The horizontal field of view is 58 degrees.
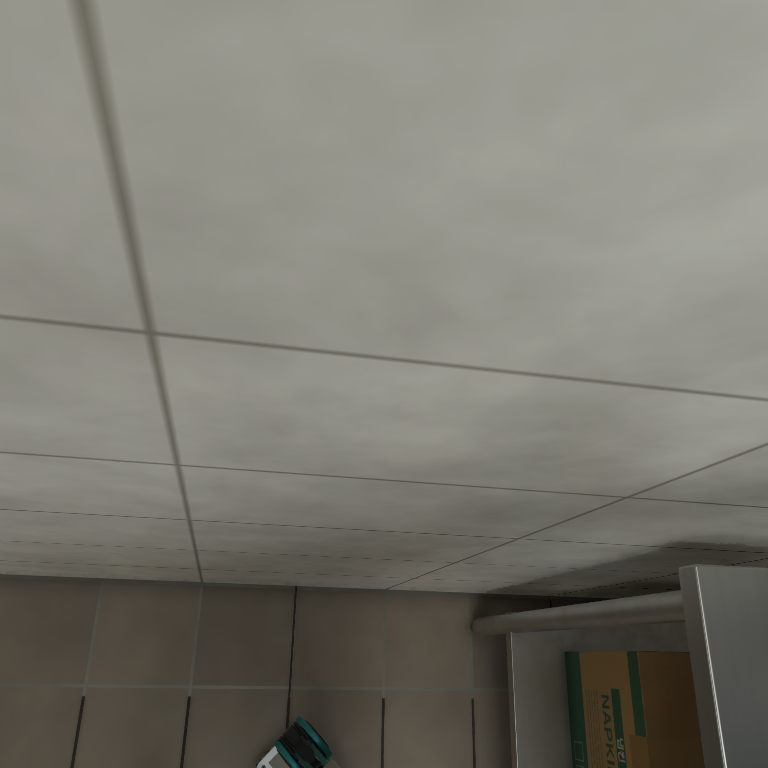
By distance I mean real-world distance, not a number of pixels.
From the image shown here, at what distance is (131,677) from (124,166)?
4.563 ft

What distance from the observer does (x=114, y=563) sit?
3.859 feet

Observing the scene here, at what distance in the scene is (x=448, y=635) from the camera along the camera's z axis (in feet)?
5.03

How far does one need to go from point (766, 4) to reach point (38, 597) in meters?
1.54

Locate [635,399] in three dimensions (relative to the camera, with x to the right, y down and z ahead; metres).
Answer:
(0.145, 0.009, 0.395)

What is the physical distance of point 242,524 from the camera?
2.622 ft

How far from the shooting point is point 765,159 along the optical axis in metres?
0.20

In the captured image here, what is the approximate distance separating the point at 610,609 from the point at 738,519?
0.33 metres

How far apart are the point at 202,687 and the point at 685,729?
2.955 feet

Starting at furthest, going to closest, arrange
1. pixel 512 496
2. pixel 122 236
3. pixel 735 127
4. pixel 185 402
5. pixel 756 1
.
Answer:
1. pixel 512 496
2. pixel 185 402
3. pixel 122 236
4. pixel 735 127
5. pixel 756 1

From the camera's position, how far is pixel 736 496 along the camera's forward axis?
24.38 inches

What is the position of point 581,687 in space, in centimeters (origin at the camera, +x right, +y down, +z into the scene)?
(36.7, 56.4, 127.2)

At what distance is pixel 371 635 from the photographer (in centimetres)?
149.6

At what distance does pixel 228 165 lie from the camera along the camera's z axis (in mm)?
212

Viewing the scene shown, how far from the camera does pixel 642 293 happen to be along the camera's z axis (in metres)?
0.28

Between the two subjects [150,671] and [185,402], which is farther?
[150,671]

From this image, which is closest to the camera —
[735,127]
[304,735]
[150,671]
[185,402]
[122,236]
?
[735,127]

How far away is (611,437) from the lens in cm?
46.3

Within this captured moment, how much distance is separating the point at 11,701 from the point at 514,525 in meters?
1.10

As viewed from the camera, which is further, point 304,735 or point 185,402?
point 304,735

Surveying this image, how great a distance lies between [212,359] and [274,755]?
4.114 ft

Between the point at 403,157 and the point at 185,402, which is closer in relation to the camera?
the point at 403,157

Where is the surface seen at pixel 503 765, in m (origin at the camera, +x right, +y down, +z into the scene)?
(0.255, 0.814, 1.461)
